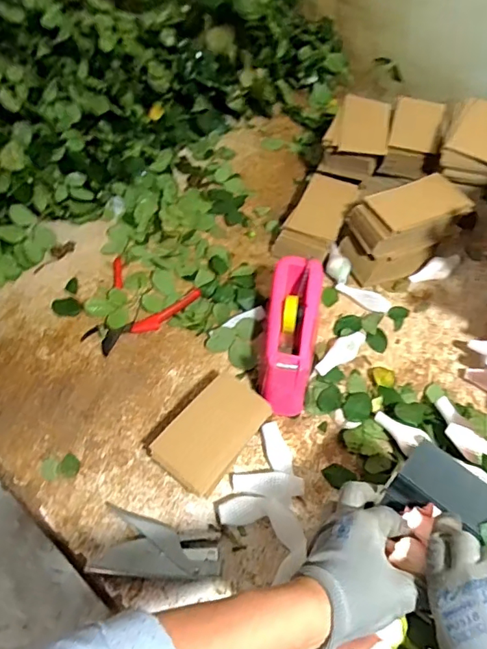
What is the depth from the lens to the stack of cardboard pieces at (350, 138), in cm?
87.4
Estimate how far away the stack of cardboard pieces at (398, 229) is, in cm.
77.3
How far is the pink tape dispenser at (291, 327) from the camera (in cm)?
67.8
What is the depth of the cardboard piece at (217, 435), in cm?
60.6
